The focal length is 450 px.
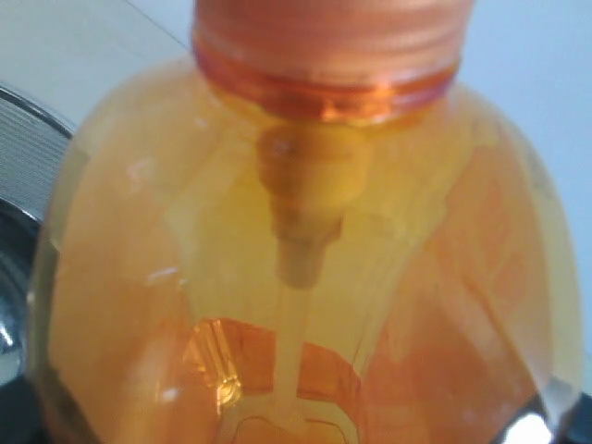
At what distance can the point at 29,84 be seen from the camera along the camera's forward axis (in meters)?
0.32

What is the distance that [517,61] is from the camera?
333 millimetres

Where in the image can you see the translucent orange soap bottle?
(305, 260)

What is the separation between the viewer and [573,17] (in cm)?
30.6

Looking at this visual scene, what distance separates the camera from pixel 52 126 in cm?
21.8

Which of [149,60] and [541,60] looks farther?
[149,60]

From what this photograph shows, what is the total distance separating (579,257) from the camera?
39.0cm

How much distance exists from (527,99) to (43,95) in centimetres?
35.2

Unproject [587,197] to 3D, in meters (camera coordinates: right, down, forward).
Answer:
(0.230, -0.004, 0.362)

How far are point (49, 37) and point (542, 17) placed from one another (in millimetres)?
367

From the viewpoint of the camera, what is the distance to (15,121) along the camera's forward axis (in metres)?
0.21

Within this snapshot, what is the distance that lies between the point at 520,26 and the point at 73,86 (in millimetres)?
325

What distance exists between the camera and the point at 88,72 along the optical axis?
0.36 m

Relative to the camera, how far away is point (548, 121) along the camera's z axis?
345 mm

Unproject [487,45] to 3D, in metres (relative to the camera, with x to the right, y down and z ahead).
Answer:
(0.141, -0.115, 0.336)

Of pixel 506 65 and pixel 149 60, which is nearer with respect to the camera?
pixel 506 65

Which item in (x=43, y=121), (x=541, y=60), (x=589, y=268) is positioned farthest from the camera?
(x=589, y=268)

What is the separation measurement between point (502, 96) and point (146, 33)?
31.8 cm
